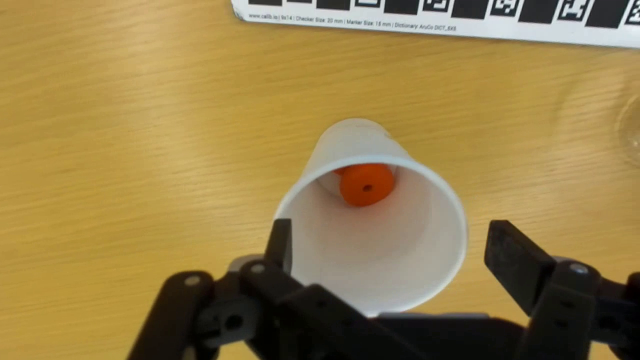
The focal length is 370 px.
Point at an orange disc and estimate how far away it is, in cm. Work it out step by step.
Pixel: (368, 183)
Edge pixels: (339, 188), (394, 181)
Size in pixels = sqrt((394 - 339)^2 + (188 - 181)^2) = 55 px
True size ≈ 3.8 cm
Distance = focal length * true size / size in pixels = 370 * 3.8 / 55 = 25.6 cm
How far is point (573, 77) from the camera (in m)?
0.24
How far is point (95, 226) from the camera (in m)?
0.29
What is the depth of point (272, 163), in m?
0.27
